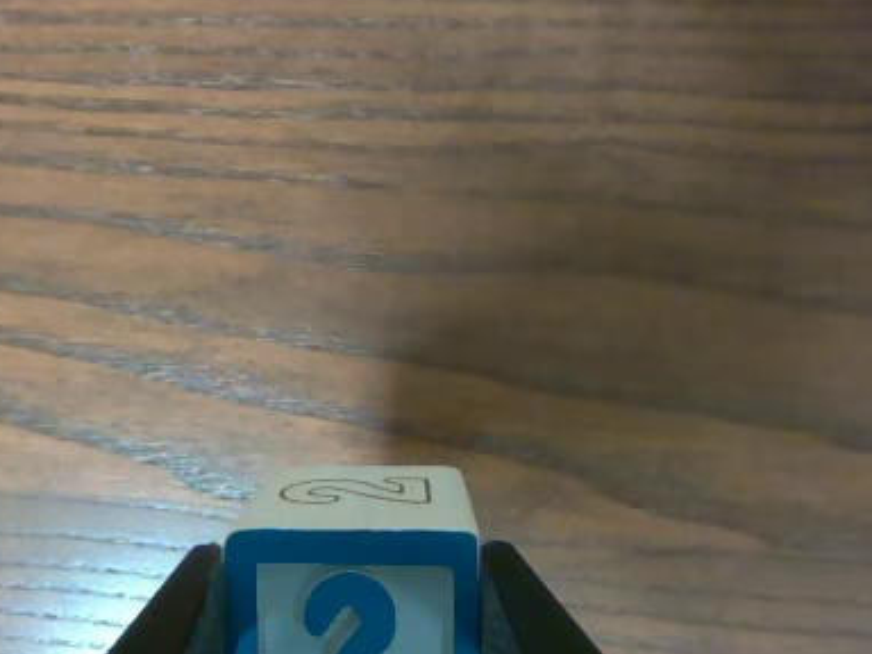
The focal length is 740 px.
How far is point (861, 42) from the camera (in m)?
0.146
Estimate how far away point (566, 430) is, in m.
0.147
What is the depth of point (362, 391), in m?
0.153
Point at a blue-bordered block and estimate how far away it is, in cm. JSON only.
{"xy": [355, 539], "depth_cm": 8.3}
